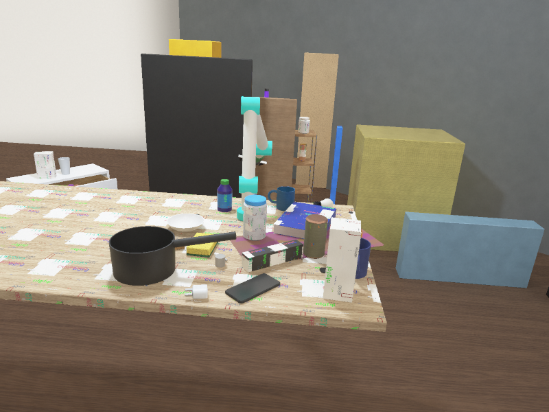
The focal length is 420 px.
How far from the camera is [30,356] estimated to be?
2.064 metres

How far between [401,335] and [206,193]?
4.980 feet

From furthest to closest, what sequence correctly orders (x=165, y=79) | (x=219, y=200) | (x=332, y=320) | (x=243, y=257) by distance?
(x=165, y=79)
(x=219, y=200)
(x=243, y=257)
(x=332, y=320)

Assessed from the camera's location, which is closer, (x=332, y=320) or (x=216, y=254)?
(x=332, y=320)

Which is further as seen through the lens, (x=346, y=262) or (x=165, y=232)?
(x=165, y=232)

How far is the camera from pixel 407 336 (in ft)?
7.704

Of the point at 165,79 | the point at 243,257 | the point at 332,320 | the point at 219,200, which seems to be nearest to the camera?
the point at 332,320

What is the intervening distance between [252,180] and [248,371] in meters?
1.064

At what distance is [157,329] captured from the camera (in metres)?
2.296

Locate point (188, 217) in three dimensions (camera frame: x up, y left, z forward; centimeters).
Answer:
(-4.0, 30.4, 147.1)

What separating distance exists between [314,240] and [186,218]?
0.492 metres

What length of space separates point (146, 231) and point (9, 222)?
0.557 m

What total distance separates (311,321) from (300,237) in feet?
1.408

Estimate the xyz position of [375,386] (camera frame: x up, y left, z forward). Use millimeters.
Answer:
(-859, -478, 1980)

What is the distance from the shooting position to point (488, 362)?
2.178 m

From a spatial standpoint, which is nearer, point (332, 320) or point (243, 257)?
point (332, 320)

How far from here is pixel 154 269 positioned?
1.077m

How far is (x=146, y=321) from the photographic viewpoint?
2.365 metres

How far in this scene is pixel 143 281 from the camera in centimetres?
107.6

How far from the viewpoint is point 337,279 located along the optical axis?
1.036 meters

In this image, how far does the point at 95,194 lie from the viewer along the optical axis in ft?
5.547

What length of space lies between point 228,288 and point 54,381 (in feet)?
4.496

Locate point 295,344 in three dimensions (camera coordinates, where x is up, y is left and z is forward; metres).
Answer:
(-0.742, -0.112, 2.238)
